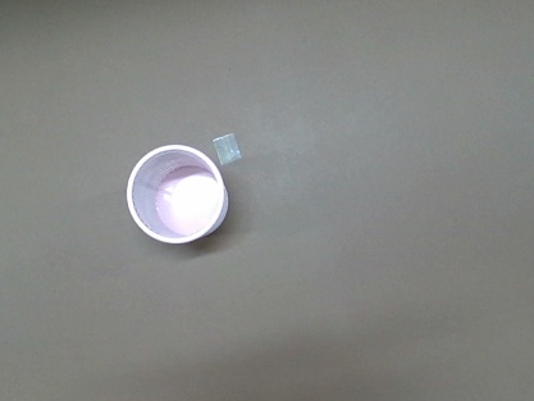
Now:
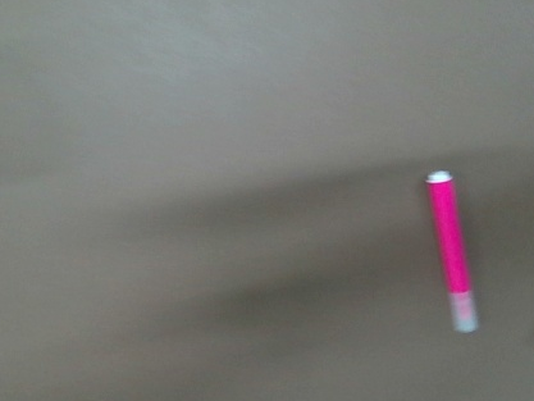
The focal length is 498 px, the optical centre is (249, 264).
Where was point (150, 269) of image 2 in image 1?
[373, 293]
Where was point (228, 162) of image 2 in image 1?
[428, 217]
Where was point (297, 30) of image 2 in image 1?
[472, 133]
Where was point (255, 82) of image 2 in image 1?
[446, 166]
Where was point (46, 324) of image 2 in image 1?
[297, 335]
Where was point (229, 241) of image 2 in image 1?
[429, 271]
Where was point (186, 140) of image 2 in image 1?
[400, 203]
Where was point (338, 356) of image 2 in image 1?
[510, 359]
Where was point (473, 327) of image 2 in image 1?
out of view
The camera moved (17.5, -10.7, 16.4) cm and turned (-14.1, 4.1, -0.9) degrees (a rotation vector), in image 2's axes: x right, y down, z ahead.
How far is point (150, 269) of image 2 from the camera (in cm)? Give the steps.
Match in image 1: (373, 293)
Lens distortion: small
Without the rotation = (373, 293) rotated by (14.1, -4.1, 0.9) degrees = (338, 171)
Shift in x = 338 - 150 = 188 px
Pixels from centre = 338 - 249 = 89 px
Depth = (focal length * move right - pixels from centre * move ahead) / shift = (498 * 17.5 - 89 * 16.4) / 188 = (8715 - 1459.6) / 188 = 7255.4 / 188 = 38.6 cm
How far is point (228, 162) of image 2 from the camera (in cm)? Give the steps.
Match in image 1: (428, 217)
Lens distortion: small
Without the rotation = (428, 217) rotated by (14.1, -4.1, 0.9) degrees = (399, 93)
Shift in x = 399 - 228 = 171 px
Pixels from centre = 399 - 249 = 150 px
Depth = (focal length * move right - pixels from centre * move ahead) / shift = (498 * 17.5 - 150 * 16.4) / 171 = (8715 - 2460) / 171 = 6255 / 171 = 36.6 cm
